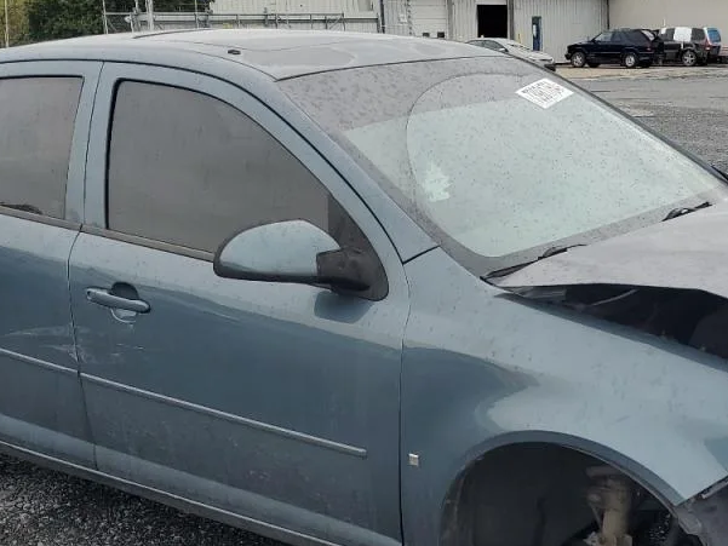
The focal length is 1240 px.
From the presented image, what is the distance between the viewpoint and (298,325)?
3328 mm

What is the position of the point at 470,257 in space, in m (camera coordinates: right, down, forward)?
(0.27, -0.04, 3.17)

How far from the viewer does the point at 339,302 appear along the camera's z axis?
10.7 feet

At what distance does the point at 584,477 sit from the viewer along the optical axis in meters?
3.10

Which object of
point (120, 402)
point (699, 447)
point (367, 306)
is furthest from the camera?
point (120, 402)

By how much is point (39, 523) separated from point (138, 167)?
1.54 m

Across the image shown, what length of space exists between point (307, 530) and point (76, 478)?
1.59 m

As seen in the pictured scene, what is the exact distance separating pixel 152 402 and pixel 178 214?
57cm

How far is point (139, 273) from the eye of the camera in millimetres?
3714

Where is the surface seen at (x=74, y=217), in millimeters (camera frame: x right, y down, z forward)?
(-904, -169, 3965)

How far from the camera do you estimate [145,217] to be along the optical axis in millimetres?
3797

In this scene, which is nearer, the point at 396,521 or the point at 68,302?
the point at 396,521

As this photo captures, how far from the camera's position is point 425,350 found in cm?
306

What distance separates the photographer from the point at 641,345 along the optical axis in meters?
2.79

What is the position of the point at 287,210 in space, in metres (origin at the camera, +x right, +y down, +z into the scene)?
(-0.21, -0.17, 3.46)

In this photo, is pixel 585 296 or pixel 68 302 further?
pixel 68 302

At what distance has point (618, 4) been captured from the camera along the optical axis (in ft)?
182

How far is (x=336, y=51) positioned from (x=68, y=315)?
3.85 ft

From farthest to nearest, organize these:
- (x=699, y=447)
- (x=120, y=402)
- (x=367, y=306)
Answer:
(x=120, y=402) > (x=367, y=306) > (x=699, y=447)

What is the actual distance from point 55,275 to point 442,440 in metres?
1.52

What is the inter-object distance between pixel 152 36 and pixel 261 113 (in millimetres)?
904

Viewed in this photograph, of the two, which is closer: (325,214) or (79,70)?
(325,214)

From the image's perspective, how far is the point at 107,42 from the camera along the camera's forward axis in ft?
13.7
